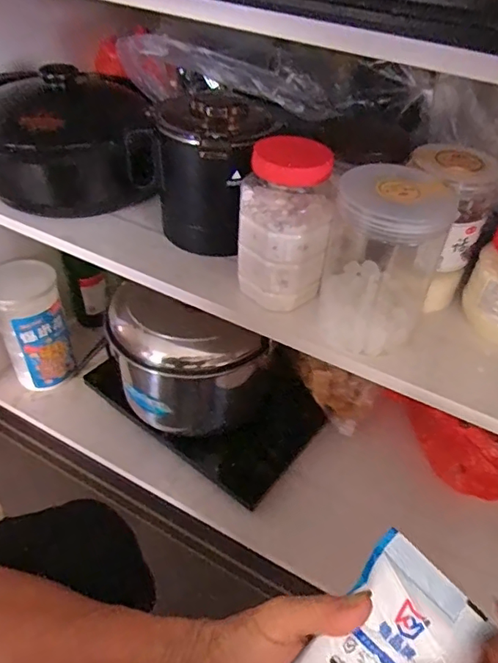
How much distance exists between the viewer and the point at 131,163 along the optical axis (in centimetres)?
55.3

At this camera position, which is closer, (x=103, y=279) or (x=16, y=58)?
(x=16, y=58)

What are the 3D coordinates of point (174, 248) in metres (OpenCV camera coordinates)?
(-0.087, -0.099, 0.600)

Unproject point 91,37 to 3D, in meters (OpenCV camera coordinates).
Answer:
(-0.232, -0.434, 0.740)

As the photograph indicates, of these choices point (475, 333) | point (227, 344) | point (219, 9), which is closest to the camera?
point (219, 9)

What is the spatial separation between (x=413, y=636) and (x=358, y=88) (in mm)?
539

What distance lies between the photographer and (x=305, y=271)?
482 millimetres

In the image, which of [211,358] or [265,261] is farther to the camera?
[211,358]

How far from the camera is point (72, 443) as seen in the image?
0.817m

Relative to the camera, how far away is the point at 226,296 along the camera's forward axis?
540mm

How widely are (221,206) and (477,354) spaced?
12.42 inches

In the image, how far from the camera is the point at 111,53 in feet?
2.514

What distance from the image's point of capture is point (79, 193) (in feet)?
1.965

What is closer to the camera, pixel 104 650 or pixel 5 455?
pixel 104 650

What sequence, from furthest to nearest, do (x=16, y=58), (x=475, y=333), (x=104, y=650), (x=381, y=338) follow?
1. (x=16, y=58)
2. (x=475, y=333)
3. (x=381, y=338)
4. (x=104, y=650)

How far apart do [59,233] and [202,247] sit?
176 millimetres

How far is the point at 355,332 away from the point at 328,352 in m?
0.035

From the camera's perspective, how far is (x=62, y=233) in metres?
0.606

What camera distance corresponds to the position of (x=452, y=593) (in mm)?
273

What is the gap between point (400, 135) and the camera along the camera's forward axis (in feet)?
1.912

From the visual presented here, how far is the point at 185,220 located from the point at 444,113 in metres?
0.295

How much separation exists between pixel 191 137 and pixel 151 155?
0.059 meters

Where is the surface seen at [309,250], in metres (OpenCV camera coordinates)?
(0.057, -0.077, 0.467)
